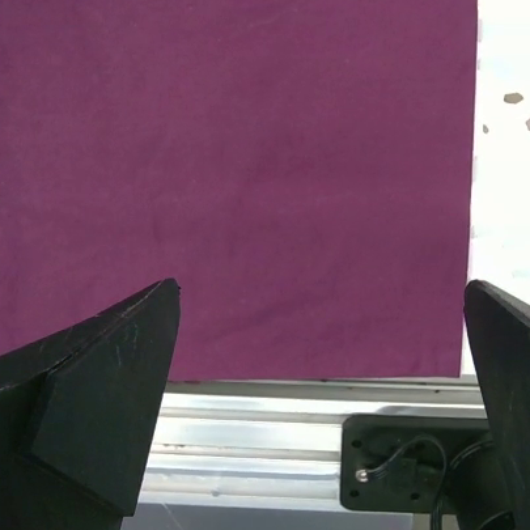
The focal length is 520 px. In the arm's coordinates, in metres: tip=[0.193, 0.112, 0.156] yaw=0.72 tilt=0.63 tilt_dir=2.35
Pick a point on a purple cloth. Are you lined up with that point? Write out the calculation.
Purple cloth: pixel (198, 106)
Where the gripper would land if lowered straight down: (334, 201)
Gap right in the picture ≈ -0.074 m
Gap up in the picture ≈ 0.052 m
Picture right, in the arm's axes = (cos(yaw), sin(yaw)) = (cos(0.72), sin(0.72)) = (0.752, 0.659)
Picture up, in the arm's axes = (-sin(yaw), cos(yaw)) = (-0.659, 0.752)
Move = gap right * picture right + gap up * picture up = -0.074 * (0.752, 0.659) + 0.052 * (-0.659, 0.752) = (-0.090, -0.010) m
Target = tip + move = (0.193, 0.112) + (-0.090, -0.010) = (0.103, 0.102) m
Distance to move = sqrt((-0.090)^2 + (-0.010)^2) = 0.091 m
Lined up (within 0.02 m)? 0.091 >= 0.02, so no
